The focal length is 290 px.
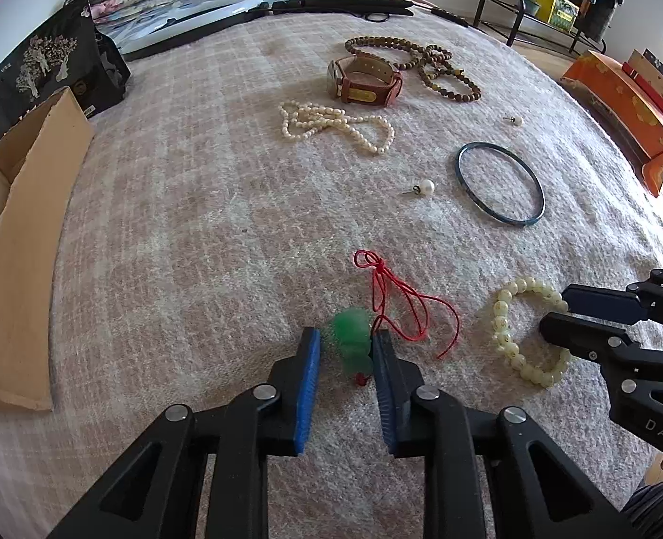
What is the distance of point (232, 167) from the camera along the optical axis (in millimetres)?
160

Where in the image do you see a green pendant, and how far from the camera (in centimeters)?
(352,339), 11.4 centimeters

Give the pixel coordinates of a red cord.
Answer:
(404,301)

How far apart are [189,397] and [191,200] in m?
0.106

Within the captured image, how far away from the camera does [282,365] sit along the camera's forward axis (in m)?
0.094

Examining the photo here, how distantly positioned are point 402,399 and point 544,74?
446 mm

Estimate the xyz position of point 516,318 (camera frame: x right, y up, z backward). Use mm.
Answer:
(94, -26, -125)

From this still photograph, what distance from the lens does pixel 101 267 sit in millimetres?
132

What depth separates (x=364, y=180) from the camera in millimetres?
156

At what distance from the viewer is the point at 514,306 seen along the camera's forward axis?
0.420 ft

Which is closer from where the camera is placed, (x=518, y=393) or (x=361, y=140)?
(x=518, y=393)

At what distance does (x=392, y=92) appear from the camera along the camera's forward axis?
0.179 m

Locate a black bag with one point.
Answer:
(36,75)

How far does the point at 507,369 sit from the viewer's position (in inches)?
4.51

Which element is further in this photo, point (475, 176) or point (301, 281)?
point (475, 176)

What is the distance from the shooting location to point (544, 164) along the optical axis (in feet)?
0.568

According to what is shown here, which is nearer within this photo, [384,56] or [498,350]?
[498,350]

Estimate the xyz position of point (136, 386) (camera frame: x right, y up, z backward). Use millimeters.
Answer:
(-94, -56, -108)

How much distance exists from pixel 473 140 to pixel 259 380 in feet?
0.660

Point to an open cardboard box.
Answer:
(18,249)

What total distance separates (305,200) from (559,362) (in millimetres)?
164
